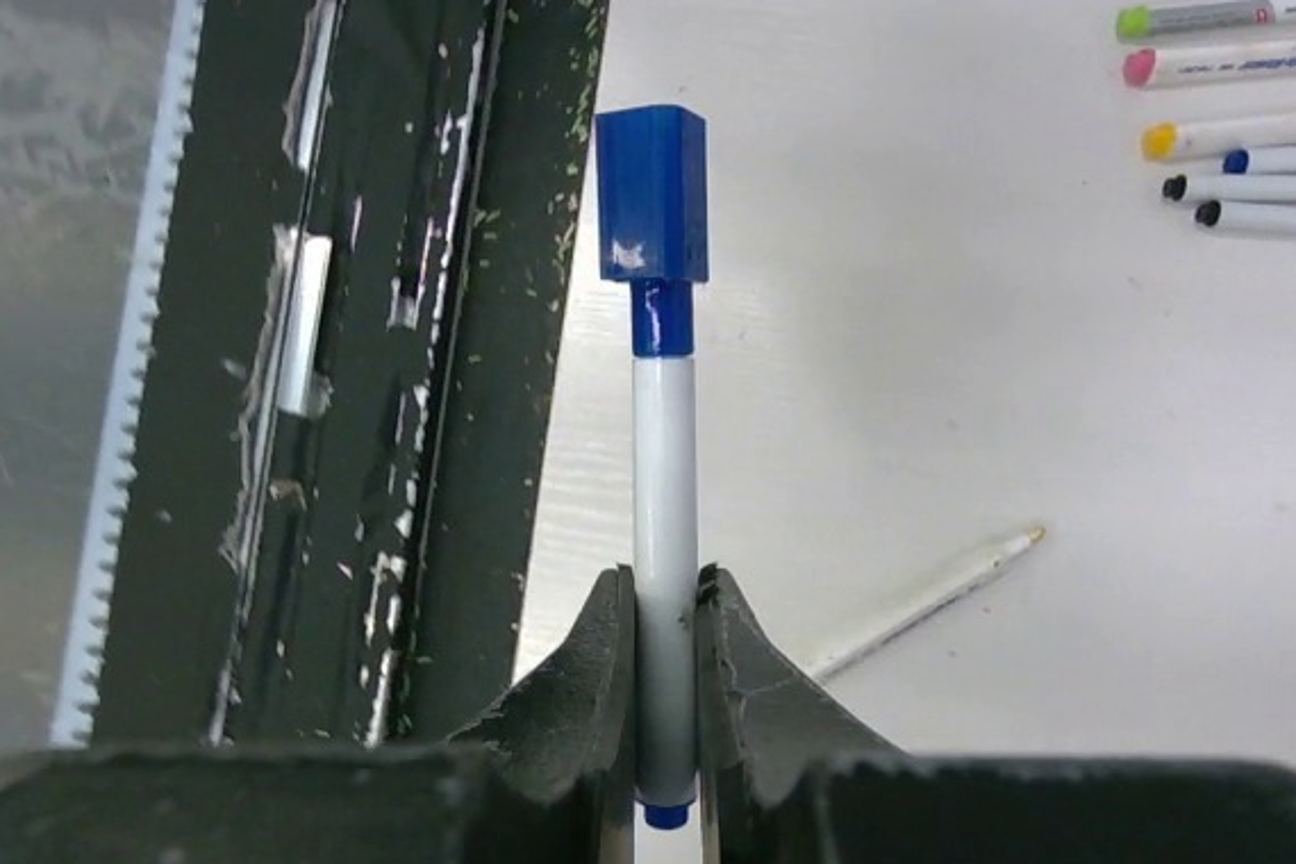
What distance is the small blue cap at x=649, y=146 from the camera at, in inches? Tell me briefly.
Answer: The small blue cap at x=649, y=146 sits 4.6 inches from the camera.
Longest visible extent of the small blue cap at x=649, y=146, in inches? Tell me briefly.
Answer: End to end, the small blue cap at x=649, y=146 spans about 0.9 inches.
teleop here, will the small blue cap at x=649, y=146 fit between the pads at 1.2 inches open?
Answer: yep
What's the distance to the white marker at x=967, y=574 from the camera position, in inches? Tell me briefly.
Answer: The white marker at x=967, y=574 has a depth from the camera of 12.7 inches.
